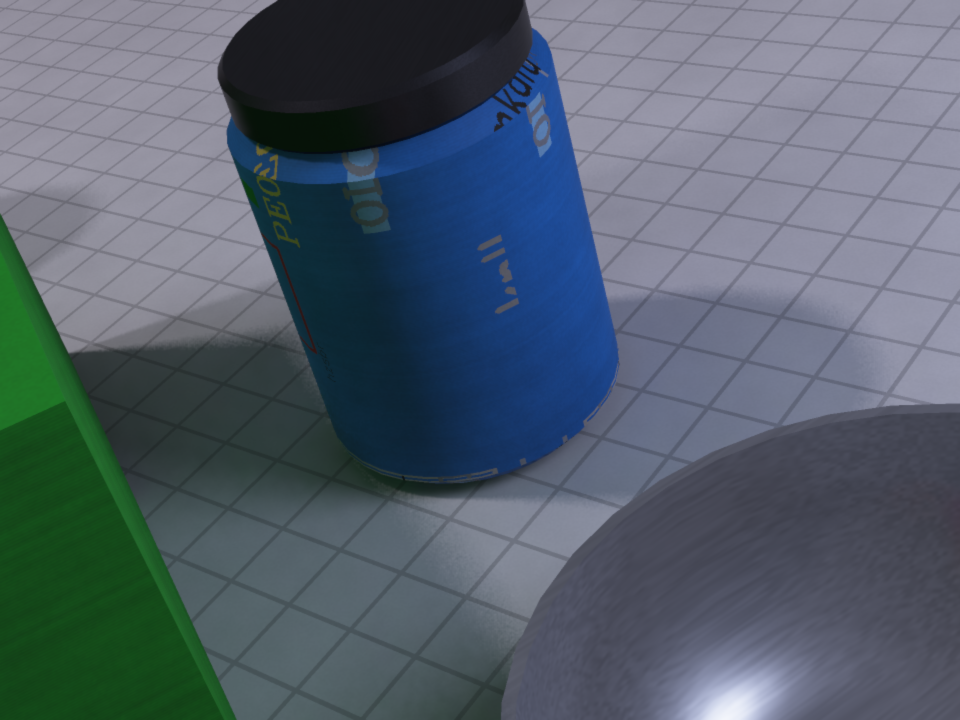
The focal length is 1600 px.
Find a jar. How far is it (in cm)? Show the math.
Position in the image: (424, 227)
Opposite edges: (272, 264), (583, 194)
Size in the image = √((583 − 272)² + (264 − 194)²) = 319 px
True size ≈ 8.6 cm
Depth = focal length × true size / size in the image = 1600 × 8.6 / 319 = 43.1 cm
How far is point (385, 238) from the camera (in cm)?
39.8
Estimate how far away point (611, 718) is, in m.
0.341
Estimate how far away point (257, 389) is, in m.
0.515
